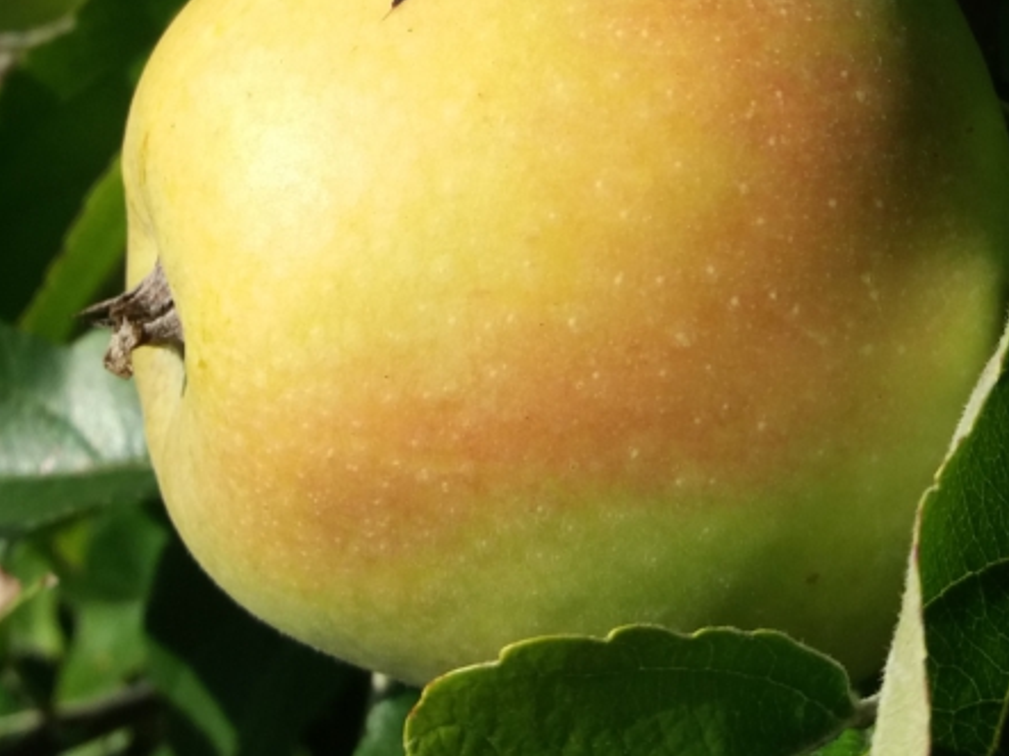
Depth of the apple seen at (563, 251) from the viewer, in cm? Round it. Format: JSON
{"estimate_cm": 22}
